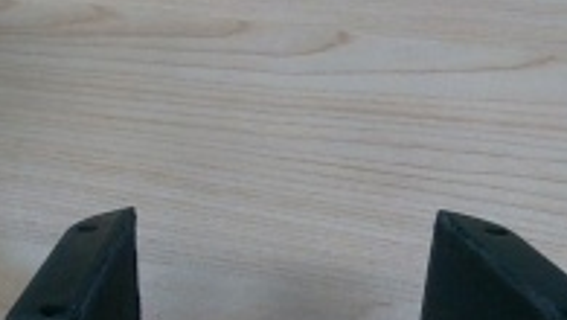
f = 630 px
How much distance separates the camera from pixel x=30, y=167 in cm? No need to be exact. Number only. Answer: 18
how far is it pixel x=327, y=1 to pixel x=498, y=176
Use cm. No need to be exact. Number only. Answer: 9
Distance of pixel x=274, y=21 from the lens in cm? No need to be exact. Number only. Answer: 22
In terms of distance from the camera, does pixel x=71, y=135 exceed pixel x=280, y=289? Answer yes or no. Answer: Yes.
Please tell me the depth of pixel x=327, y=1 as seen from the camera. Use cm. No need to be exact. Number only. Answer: 23
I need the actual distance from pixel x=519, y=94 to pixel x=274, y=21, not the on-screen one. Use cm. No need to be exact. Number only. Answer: 8
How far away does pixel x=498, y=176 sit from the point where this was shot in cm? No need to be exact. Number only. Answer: 18
